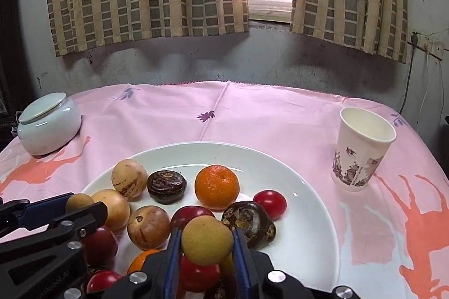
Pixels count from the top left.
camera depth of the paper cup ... 19.4 cm
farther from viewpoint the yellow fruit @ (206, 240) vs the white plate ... The white plate
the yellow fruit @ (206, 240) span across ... 2.6 cm
